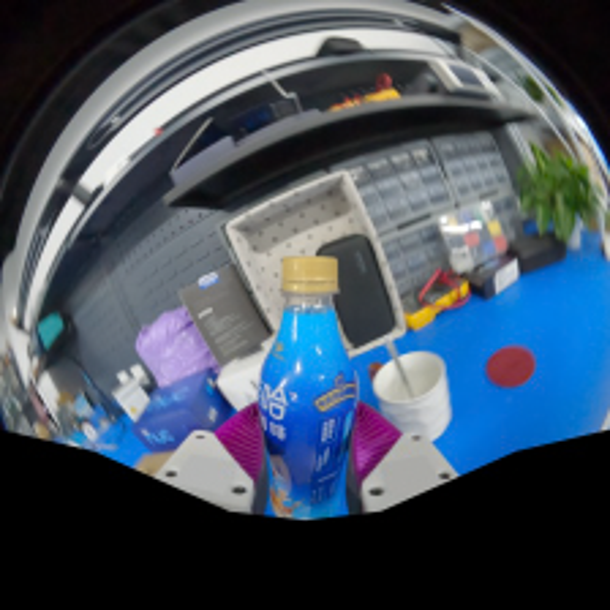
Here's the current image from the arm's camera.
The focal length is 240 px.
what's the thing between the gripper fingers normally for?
It's normally used to hold a drink.
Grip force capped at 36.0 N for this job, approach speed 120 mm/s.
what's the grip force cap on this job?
36.0 N
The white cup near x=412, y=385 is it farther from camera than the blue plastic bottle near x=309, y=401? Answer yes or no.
yes
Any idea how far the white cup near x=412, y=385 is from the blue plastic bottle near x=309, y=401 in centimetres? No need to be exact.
23 cm
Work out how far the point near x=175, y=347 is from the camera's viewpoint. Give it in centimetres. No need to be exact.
50 cm
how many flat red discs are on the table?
Just one
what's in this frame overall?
A fisheye view of a gripper at a blue bottle with a tan cap, over a blue workbench with a white cup, a pale basket and assorted boxes.
